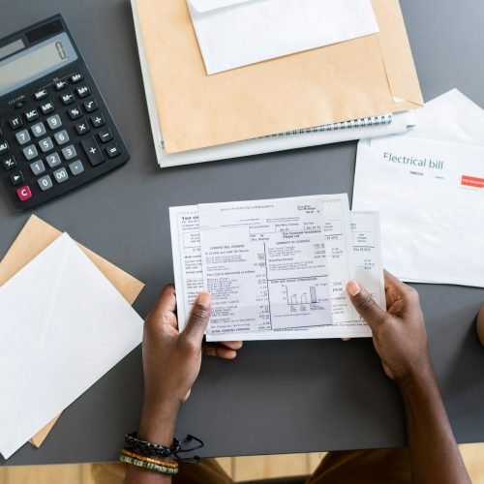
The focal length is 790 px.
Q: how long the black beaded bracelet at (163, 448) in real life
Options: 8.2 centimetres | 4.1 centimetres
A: 8.2 centimetres
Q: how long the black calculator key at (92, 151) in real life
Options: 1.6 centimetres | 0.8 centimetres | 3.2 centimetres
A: 3.2 centimetres
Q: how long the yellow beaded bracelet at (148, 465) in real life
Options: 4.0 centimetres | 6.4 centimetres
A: 6.4 centimetres
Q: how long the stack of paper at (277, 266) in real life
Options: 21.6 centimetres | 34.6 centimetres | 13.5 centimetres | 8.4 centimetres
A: 21.6 centimetres
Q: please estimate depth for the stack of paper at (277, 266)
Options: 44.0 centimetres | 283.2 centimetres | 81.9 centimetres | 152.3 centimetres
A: 81.9 centimetres
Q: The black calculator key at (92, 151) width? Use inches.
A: 0.6 inches
